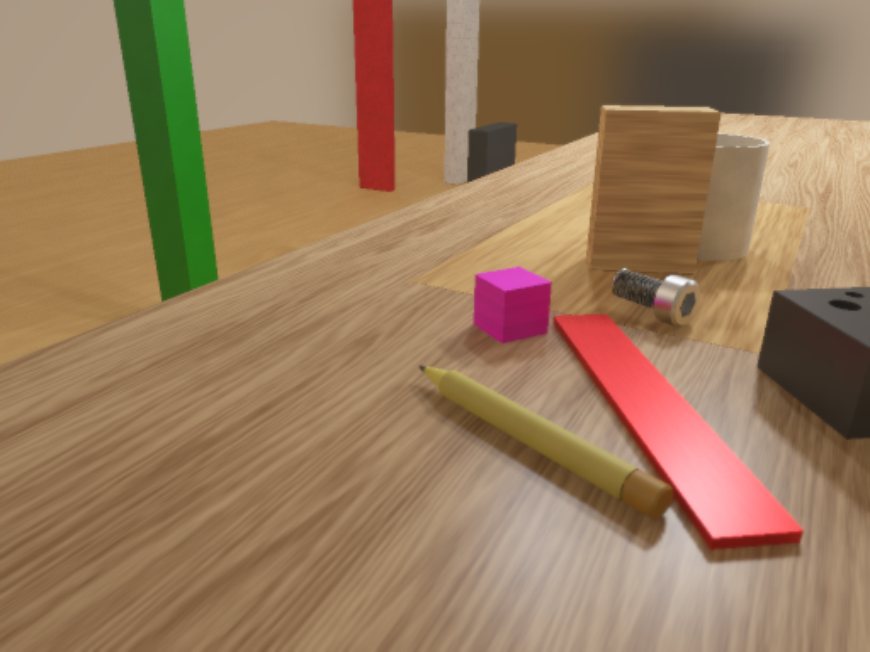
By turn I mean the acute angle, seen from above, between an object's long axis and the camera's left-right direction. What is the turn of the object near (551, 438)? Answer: 50 degrees
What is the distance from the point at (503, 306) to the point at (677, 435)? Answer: 131 mm
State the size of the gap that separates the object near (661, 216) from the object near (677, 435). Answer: 105 mm
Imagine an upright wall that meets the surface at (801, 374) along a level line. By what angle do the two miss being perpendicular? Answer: 90 degrees
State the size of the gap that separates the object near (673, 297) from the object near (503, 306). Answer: 64 mm
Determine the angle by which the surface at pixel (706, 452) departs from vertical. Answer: 90 degrees
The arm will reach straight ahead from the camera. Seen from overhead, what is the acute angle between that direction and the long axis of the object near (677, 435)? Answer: 7 degrees
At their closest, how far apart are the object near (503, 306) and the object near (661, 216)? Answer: 116 mm
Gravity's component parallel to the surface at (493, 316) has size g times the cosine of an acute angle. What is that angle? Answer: 0 degrees
